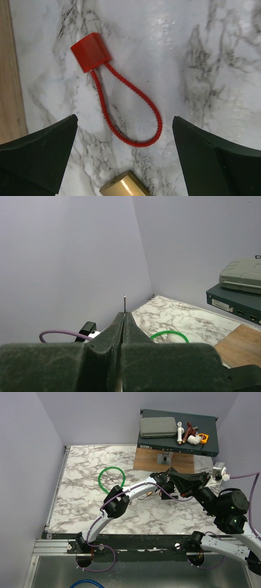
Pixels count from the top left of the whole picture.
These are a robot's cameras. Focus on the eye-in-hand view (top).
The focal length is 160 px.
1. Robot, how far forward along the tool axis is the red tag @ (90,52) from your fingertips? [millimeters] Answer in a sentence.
Measured along the approach axis, the fingertips are short of the red tag @ (90,52) by 59 millimeters.
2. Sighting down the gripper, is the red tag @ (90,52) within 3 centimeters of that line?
no
